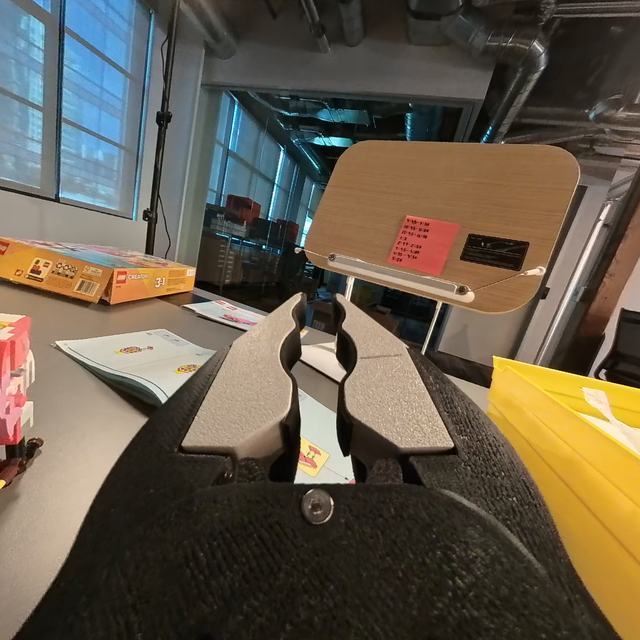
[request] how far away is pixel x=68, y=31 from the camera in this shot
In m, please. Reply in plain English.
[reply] As far as I can tell, pixel x=68, y=31 is 2.24 m from the camera.
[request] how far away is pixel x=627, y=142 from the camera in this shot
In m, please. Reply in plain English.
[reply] As far as I can tell, pixel x=627, y=142 is 2.73 m from the camera.
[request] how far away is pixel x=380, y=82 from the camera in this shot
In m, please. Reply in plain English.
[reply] As far as I can tell, pixel x=380, y=82 is 2.46 m from the camera.
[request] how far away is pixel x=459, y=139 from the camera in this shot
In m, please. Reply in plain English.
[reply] As far as I can tell, pixel x=459, y=139 is 2.85 m from the camera.
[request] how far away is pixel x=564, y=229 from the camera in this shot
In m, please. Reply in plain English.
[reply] As far as I can tell, pixel x=564, y=229 is 3.28 m from the camera.
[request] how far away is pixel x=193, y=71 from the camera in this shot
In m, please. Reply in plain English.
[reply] As far as I can tell, pixel x=193, y=71 is 2.88 m from the camera.
